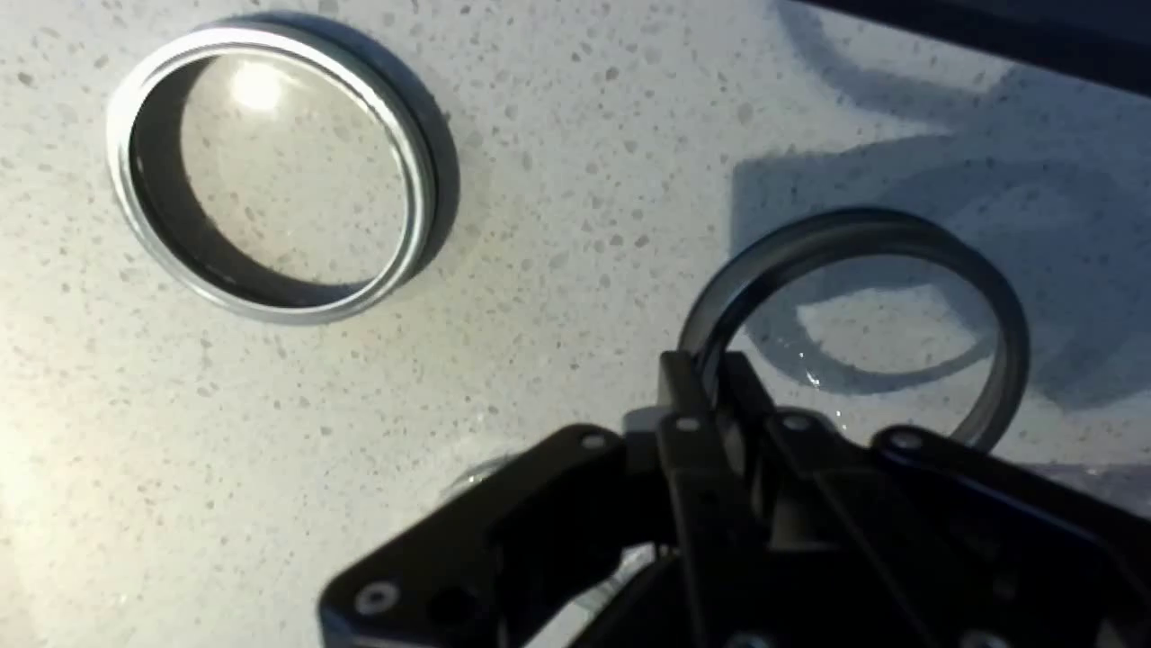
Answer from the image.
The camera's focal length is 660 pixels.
The estimated width of the round metal-rimmed lid @ 273,298 is 88 mm.
